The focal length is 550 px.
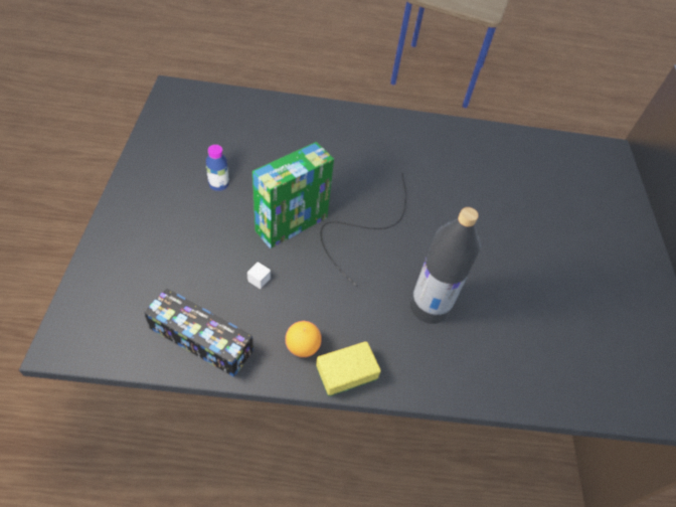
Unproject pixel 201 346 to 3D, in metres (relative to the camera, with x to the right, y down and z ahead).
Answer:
(-0.254, 0.174, 1.038)

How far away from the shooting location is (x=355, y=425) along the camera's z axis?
1.710 metres

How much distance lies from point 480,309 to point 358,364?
328mm

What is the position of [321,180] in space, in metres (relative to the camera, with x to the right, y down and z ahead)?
(-0.036, -0.159, 1.205)

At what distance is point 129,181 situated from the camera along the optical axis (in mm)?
1346

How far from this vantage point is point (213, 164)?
1.289 metres

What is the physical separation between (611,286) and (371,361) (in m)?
0.637

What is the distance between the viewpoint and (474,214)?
0.961 meters

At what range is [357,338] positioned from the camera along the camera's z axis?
1145 millimetres

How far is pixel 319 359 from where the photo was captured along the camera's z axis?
1.065 meters

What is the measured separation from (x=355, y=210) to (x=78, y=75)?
1.883 m

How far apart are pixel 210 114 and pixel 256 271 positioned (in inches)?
22.24

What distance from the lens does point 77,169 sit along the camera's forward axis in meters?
2.238

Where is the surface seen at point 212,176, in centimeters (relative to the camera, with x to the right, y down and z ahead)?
(-29.7, -18.2, 131.7)

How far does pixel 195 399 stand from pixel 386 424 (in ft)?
1.960

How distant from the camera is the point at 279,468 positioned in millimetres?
1613

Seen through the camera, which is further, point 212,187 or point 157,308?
point 212,187

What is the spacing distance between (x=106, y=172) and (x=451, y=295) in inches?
66.12

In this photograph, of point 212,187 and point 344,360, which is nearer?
point 344,360

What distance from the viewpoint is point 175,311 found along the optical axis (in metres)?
1.073
